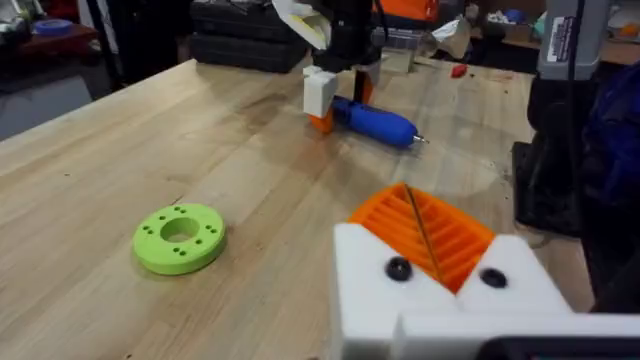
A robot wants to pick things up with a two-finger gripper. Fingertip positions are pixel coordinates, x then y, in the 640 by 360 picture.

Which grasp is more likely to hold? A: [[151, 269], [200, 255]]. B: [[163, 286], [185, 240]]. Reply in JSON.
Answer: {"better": "B", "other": "too_narrow"}

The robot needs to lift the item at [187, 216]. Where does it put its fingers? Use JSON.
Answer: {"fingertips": [[167, 292], [179, 235]]}

